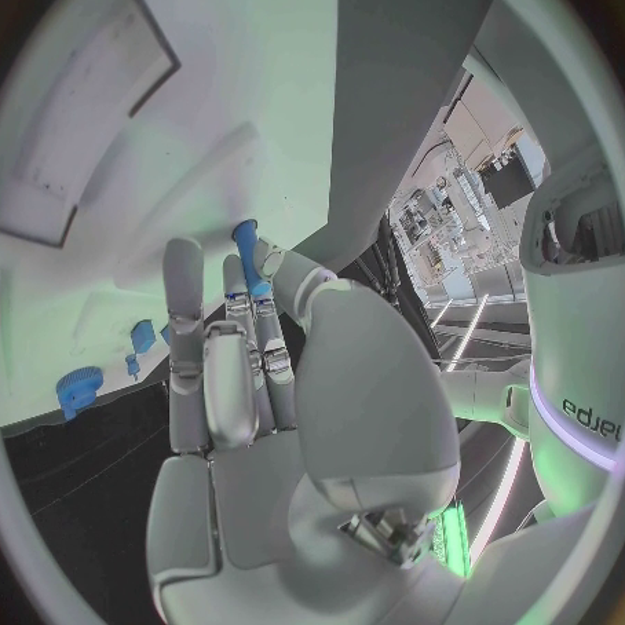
The surface at (187, 205) has a depth from the camera of 82 millimeters.
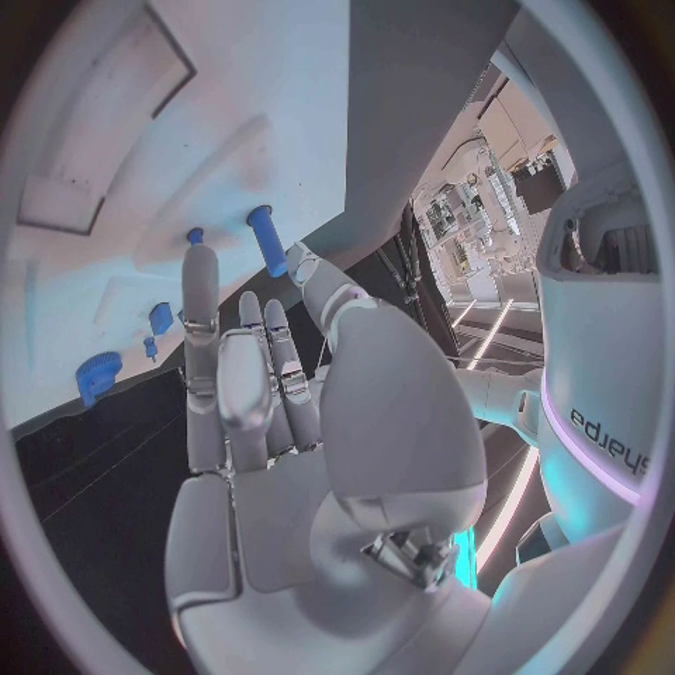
The surface at (191, 196) has a depth from the camera of 78 millimeters.
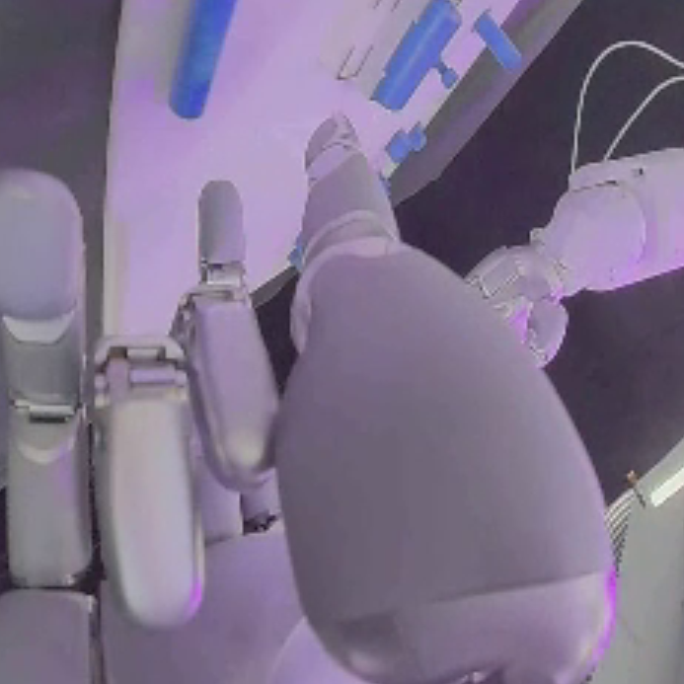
The cylinder at (211, 25) has a depth from the camera of 99 millimeters.
